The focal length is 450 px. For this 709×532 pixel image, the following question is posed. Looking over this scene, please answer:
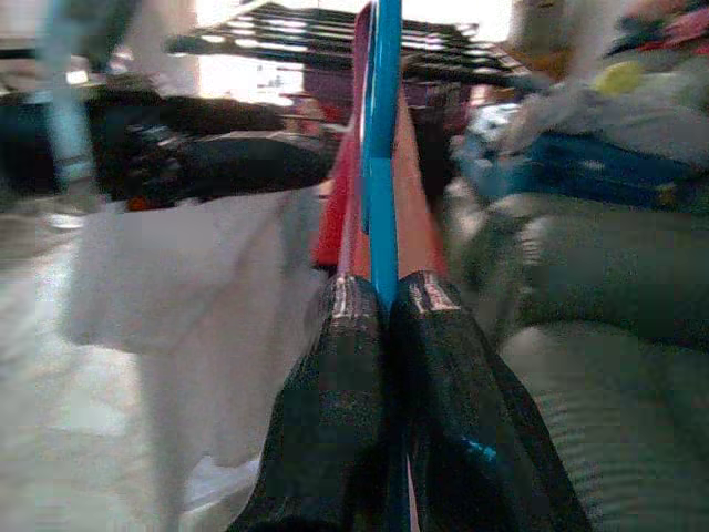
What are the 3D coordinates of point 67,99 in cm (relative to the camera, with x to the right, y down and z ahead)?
(-11.3, -6.4, 17.6)

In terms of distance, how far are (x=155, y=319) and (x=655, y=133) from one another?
1089mm

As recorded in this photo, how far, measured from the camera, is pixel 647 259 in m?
0.822

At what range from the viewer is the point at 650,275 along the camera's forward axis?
32.25 inches

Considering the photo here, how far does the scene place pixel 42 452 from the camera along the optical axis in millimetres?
919

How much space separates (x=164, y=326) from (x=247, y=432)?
324 mm

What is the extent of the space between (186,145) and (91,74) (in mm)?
44

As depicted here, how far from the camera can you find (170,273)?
61.7cm

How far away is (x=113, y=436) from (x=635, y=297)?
1.097 metres

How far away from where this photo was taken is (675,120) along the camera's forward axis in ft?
3.258

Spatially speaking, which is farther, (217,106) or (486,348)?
(217,106)

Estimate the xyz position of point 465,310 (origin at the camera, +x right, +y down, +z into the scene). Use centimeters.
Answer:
(1.9, 0.9, 7.6)

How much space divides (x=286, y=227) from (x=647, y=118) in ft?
2.756

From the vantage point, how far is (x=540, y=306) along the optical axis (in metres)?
0.833

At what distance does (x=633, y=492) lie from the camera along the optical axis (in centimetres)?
48.6

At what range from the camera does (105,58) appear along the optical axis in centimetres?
18.3

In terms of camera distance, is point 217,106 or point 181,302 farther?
point 181,302

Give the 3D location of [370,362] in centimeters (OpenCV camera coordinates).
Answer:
(0.3, 1.5, 6.5)

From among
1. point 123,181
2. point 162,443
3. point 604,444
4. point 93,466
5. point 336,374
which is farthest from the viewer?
point 93,466

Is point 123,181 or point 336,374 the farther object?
point 123,181

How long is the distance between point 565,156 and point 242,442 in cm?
92.5

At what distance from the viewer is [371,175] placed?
0.104m

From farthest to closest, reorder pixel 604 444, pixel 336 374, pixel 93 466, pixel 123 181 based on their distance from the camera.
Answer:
pixel 93 466, pixel 604 444, pixel 123 181, pixel 336 374
